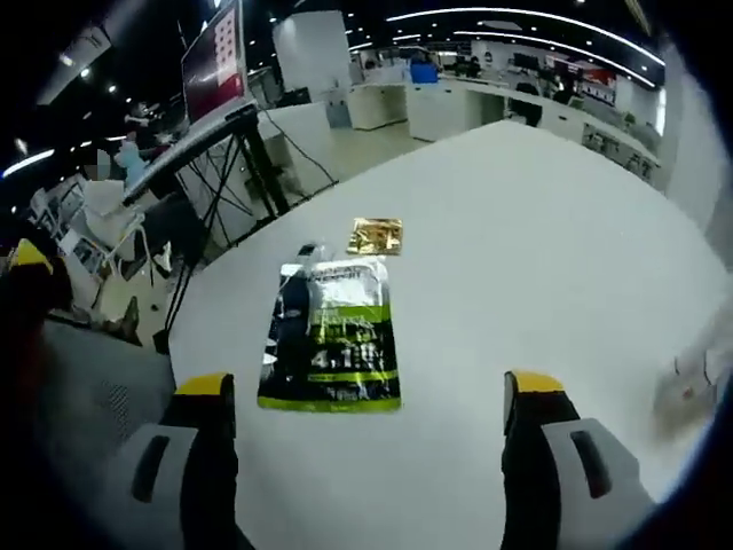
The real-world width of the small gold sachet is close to 6.3 cm.
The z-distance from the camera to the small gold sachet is 29.2 cm.
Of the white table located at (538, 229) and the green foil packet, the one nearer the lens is the green foil packet.
